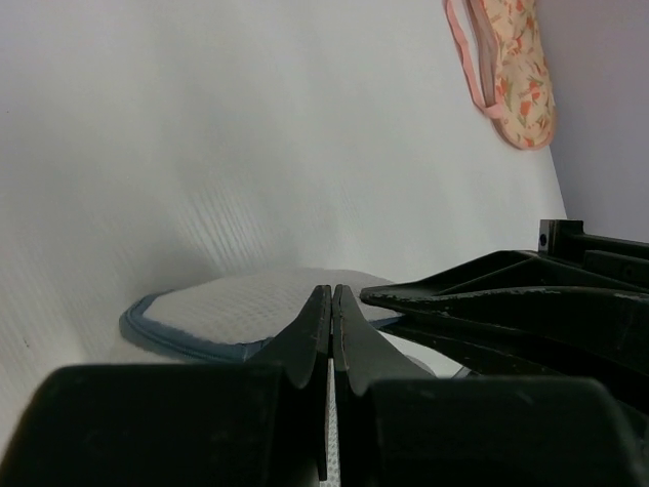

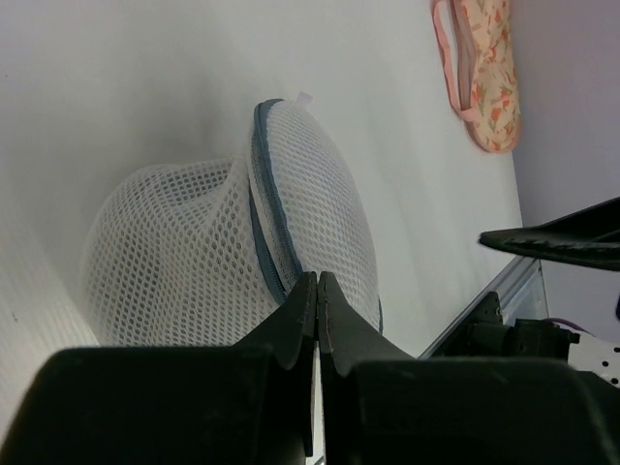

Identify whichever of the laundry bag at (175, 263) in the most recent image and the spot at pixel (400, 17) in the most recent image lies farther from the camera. the spot at pixel (400, 17) in the most recent image
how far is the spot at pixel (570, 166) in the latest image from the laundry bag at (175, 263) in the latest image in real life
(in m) 0.745 metres
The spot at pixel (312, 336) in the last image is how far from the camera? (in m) 0.085 metres
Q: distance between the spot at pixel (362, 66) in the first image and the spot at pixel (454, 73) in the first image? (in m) 0.167 metres
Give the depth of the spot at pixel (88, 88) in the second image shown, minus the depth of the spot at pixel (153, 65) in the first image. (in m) -0.053 metres
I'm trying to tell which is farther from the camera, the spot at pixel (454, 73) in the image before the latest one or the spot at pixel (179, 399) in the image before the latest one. the spot at pixel (454, 73) in the image before the latest one
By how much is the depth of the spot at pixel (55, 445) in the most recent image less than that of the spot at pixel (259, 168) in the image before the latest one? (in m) 0.330 metres
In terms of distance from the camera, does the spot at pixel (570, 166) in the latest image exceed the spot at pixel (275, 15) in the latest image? yes
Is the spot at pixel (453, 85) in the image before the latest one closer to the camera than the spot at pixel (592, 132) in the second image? yes
